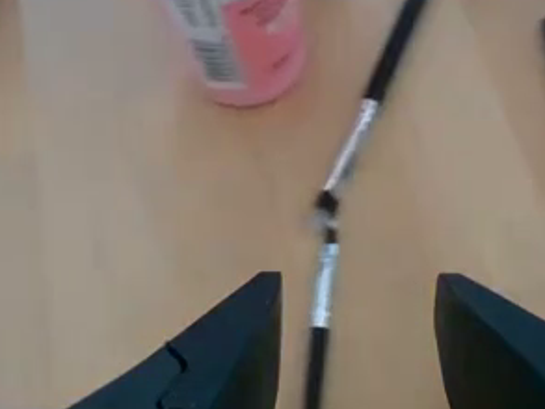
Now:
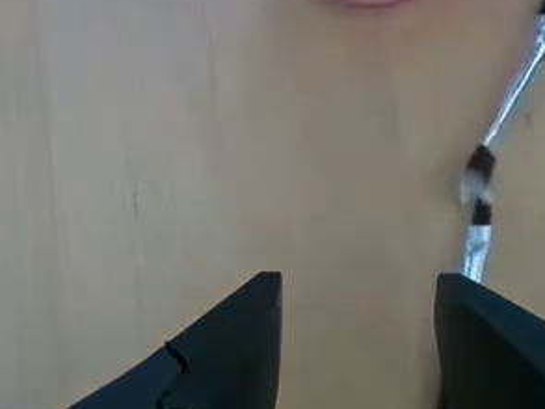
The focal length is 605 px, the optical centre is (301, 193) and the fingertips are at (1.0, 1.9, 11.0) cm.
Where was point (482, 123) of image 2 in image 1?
[324, 176]
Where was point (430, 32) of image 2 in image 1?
[290, 120]
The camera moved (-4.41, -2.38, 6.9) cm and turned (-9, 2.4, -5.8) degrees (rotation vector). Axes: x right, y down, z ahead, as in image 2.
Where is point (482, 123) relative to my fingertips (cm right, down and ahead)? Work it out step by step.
Same point in image 1: (324, 176)
Lens distortion: small
Without the rotation = (324, 176) rotated by (9, -2.4, 5.8) degrees = (305, 81)
Disparity in x = 305 − 482 = -177 px
Pixels from centre = 305 − 301 = 4 px
Depth = (focal length × move right − pixels from centre × move ahead) ÷ disparity = (605 × (-4.41) − 4 × 6.9) ÷ (-177) = (-2668.05 − 27.6) ÷ (-177) = -2695.65 ÷ (-177) = 15.2 cm
Right of the camera = (x − centre x) × depth ÷ focal length = (482 − 301) × 15.2 ÷ 605 = 4.5 cm
Down from the camera = (y − centre y) × depth ÷ focal length = (123 − 193) × 15.2 ÷ 605 = -1.8 cm
From the fingertips = (right, down, depth) − fingertips = (4.5, -1.8, 15.2) − (1.0, 1.9, 11.0) = (3.5, -3.7, 4.2) cm
Would closing now pinch that exact spot? no
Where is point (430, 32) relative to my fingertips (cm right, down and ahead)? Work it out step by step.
Same point in image 1: (290, 120)
Lens distortion: small
Without the rotation = (290, 120) rotated by (9, -2.4, 5.8) degrees = (276, 19)
Disparity in x = 276 − 430 = -154 px
Pixels from centre = 276 − 301 = -25 px
Depth = (focal length × move right − pixels from centre × move ahead) ÷ disparity = (605 × (-4.41) − (-25) × 6.9) ÷ (-154) = (-2668.05 − (-172.5)) ÷ (-154) = -2495.55 ÷ (-154) = 16.2 cm
Right of the camera = (x − centre x) × depth ÷ focal length = (430 − 301) × 16.2 ÷ 605 = 3.5 cm
Down from the camera = (y − centre y) × depth ÷ focal length = (32 − 193) × 16.2 ÷ 605 = -4.3 cm
From the fingertips = (right, down, depth) − fingertips = (3.5, -4.3, 16.2) − (1.0, 1.9, 11.0) = (2.5, -6.2, 5.2) cm
Would closing now pinch that exact spot? no
